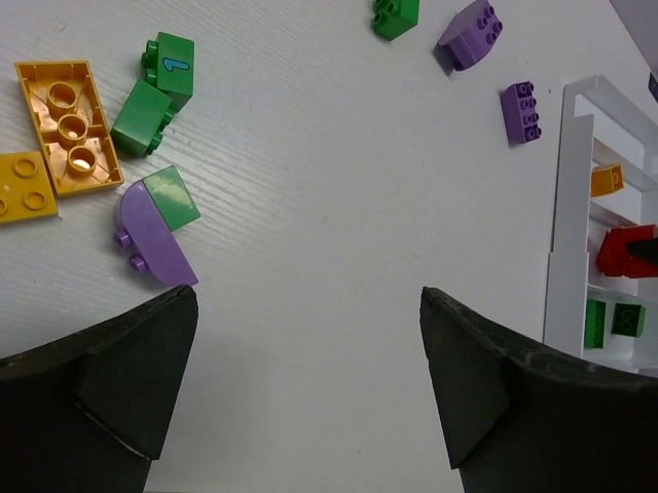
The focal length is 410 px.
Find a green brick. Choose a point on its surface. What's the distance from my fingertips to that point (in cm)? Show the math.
Where the fingertips would meet: at (306, 295), depth ≈ 14.9 cm
Green brick: at (166, 185), depth ≈ 21.7 cm
Forward = object depth - fingertip depth = 21.7 - 14.9 = 6.8 cm
Right of the fingertips ≈ -7.9 cm
Down from the fingertips ≈ -5.2 cm
Distance = sqrt(forward^2 + right^2 + down^2) = sqrt(6.8^2 + (-7.9)^2 + (-5.2)^2) = 11.6 cm
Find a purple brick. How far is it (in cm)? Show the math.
Position in the image: (517, 100)
Opposite edges: (515, 85), (526, 142)
Size in the image = sqrt((526 - 515)^2 + (142 - 85)^2) = 58 px
Actual size ≈ 6.1 cm
Distance = focal length * actual size / size in the image = 410 * 6.1 / 58 = 43.1 cm
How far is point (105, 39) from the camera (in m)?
0.229
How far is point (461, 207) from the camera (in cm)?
39.9
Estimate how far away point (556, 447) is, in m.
0.063
